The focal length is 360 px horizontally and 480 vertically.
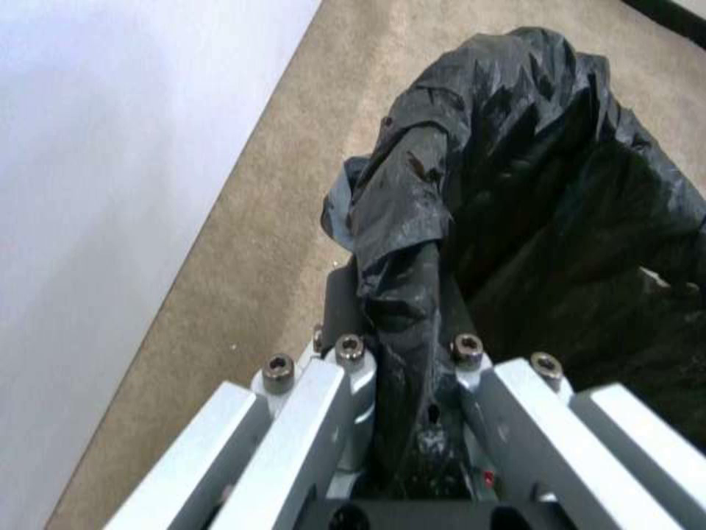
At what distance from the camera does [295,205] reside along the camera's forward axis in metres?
0.537

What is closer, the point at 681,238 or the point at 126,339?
the point at 681,238

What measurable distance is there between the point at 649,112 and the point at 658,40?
347mm

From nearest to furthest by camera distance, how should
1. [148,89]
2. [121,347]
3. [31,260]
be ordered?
[31,260]
[148,89]
[121,347]

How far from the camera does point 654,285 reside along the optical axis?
0.606ft

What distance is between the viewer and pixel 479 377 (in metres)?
0.089

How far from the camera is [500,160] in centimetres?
15.5

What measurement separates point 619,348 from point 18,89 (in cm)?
33.9

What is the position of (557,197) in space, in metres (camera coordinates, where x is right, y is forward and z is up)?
(0.102, 0.179, 0.025)

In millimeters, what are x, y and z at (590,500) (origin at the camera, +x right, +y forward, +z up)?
(38, 57, -28)

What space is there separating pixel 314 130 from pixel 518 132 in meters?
0.492

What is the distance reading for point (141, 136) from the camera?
29.5cm

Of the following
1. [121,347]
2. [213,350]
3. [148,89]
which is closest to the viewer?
[148,89]

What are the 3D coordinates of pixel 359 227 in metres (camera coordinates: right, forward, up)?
(0.002, 0.113, 0.009)

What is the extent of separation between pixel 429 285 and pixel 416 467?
3.5 cm

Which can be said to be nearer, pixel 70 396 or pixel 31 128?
pixel 31 128

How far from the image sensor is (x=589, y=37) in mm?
993

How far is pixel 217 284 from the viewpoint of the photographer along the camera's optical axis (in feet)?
1.510

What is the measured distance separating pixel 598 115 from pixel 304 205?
42.4 cm

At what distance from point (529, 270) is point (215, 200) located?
0.416 m

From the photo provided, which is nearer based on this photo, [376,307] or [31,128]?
[376,307]

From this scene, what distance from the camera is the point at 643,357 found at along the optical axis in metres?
0.194

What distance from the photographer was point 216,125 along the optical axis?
429 millimetres
